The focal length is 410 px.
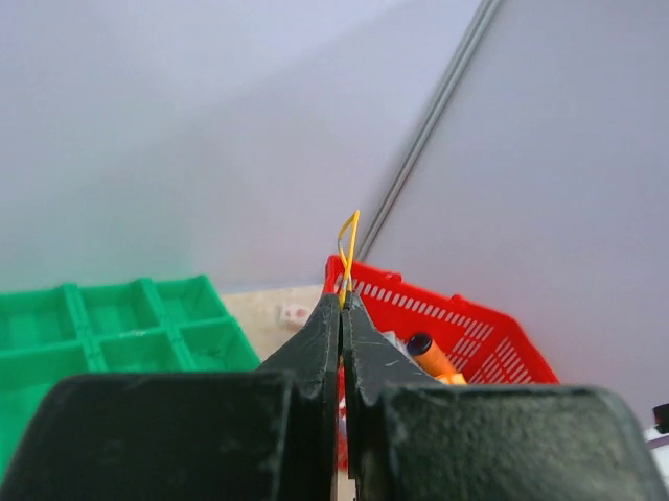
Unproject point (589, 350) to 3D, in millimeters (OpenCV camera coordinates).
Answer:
(474, 188, 768)

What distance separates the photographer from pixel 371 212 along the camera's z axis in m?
1.119

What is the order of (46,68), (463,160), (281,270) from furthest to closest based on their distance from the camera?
(281,270) > (463,160) > (46,68)

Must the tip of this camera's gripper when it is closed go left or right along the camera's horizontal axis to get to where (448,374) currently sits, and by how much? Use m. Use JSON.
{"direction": "right", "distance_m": 0.222}

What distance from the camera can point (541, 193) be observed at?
82.7 cm

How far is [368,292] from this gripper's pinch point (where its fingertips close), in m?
0.682

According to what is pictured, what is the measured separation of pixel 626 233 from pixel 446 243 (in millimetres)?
371

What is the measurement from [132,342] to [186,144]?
1.116 feet

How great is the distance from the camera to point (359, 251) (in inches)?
46.12

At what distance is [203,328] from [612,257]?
752mm

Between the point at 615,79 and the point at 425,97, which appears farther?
the point at 425,97

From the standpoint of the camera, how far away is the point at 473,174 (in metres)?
0.938

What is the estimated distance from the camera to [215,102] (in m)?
0.684

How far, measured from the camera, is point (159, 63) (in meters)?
0.597

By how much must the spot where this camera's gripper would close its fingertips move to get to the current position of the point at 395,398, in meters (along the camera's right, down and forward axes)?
(0.004, -0.007, -0.116)

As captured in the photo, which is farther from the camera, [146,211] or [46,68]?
[146,211]

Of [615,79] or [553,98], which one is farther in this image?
[553,98]

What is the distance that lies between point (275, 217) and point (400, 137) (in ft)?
1.212

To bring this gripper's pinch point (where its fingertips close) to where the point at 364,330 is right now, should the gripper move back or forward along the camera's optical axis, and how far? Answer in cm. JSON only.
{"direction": "back", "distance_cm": 4.5}

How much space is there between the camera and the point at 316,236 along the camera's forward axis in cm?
104.1

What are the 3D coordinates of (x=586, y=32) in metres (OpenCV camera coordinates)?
(0.465, -0.411, 0.759)

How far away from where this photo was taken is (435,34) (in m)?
0.874

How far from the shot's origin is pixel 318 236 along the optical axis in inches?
41.21

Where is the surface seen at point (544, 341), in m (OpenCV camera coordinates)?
(0.418, 0.186, 0.830)

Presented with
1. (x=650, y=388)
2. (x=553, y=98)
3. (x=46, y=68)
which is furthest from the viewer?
(x=553, y=98)

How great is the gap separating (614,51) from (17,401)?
3.655 ft

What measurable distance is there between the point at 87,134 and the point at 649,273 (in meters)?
0.938
